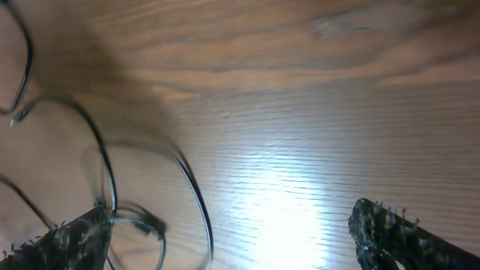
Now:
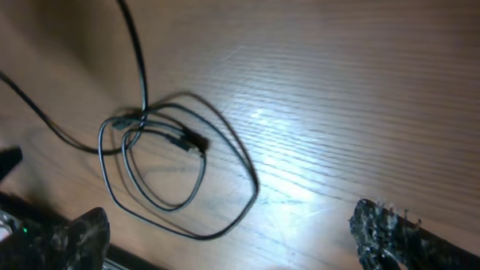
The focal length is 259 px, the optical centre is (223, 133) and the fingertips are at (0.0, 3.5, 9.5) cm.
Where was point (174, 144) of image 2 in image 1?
[140, 229]
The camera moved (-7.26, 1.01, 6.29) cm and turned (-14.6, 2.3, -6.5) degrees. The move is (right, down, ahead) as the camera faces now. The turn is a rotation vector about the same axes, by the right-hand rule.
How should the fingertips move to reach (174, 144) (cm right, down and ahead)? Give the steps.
Match in image 1: (140, 229)
Lens distortion: small
Without the rotation = (140, 229) rotated by (14.6, -2.3, 6.5) degrees = (127, 150)
Shift in x = 127 - 174 = -47 px
Pixels from centre = 127 - 223 = -96 px
Depth = (focal length × move right - pixels from centre × move ahead) / shift = (259 × (-7.26) - (-96) × 6.29) / (-47) = (-1880.34 - (-603.84)) / (-47) = -1276.5 / (-47) = 27.2 cm
Right of the camera = (x - centre x) × depth / focal length = (174 - 223) × 27.2 / 259 = -5.1 cm
Down from the camera = (y - centre y) × depth / focal length = (144 - 133) × 27.2 / 259 = 1.2 cm
From the fingertips = (right, down, depth) - fingertips = (-5.1, 1.2, 27.2) - (0.0, 3.5, 9.5) = (-5.1, -2.3, 17.7) cm
Would the fingertips close on that exact spot? no
